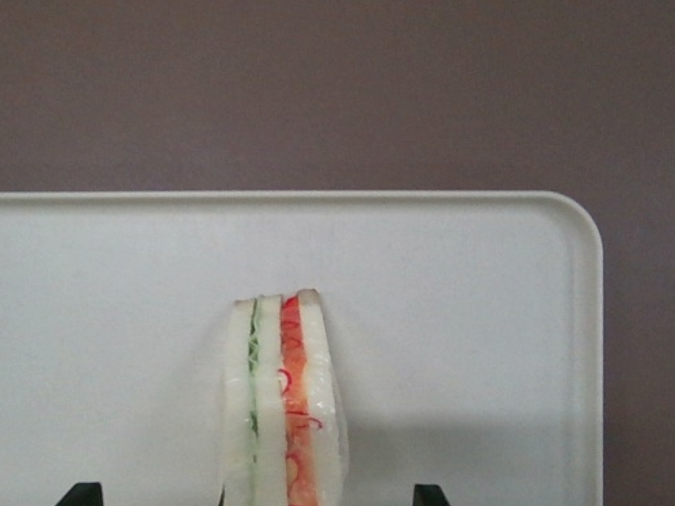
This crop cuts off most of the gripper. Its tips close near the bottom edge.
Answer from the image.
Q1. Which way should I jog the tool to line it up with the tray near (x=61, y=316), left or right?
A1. left

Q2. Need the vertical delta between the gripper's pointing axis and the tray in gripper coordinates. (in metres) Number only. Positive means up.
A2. +0.035

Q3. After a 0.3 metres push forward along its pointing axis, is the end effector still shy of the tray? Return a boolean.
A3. false

